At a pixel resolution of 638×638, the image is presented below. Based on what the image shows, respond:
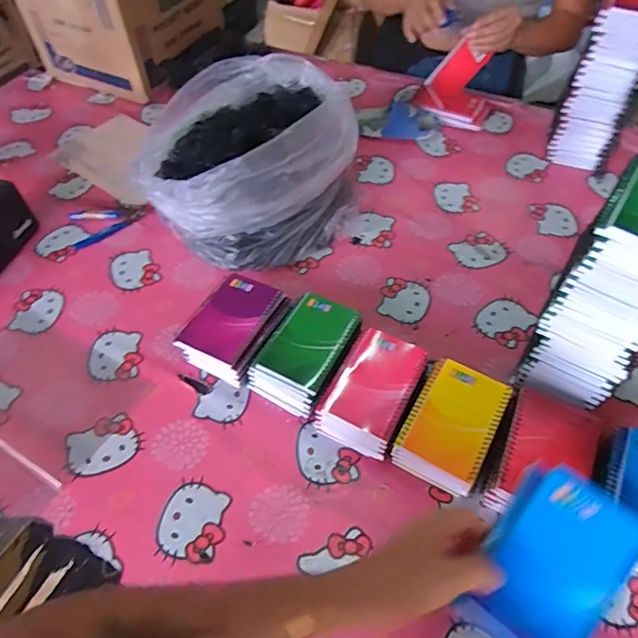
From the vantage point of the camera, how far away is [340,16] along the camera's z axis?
2.36 meters

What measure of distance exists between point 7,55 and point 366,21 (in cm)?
165.2

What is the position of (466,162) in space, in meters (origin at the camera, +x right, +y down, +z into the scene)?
(0.277, -0.295, 0.950)

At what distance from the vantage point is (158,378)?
0.67 meters

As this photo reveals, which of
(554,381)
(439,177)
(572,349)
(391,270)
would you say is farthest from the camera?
(439,177)

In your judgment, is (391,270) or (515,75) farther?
(515,75)

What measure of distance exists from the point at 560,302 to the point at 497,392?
13.3 cm

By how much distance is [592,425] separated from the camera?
22.65 inches

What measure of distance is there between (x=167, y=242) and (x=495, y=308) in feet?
1.70

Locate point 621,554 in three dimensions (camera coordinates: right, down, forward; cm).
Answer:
(22.6, 17.7, 37.9)

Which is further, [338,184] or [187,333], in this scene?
[338,184]

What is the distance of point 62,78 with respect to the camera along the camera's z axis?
3.901 ft

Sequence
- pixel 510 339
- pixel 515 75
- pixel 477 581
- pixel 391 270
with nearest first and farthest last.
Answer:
pixel 477 581
pixel 510 339
pixel 391 270
pixel 515 75

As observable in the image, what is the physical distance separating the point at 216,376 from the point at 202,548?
0.21 meters

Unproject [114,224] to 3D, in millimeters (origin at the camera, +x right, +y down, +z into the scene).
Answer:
(-351, -162, 866)

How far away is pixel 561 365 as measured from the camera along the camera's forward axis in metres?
0.58

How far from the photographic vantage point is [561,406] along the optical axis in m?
0.59

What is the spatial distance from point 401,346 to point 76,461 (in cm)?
41.6

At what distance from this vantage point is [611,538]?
1.253 feet

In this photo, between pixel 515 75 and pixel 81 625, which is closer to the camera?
pixel 81 625

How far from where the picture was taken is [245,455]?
601 millimetres

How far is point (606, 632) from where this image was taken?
488 millimetres

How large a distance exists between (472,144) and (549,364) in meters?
0.56
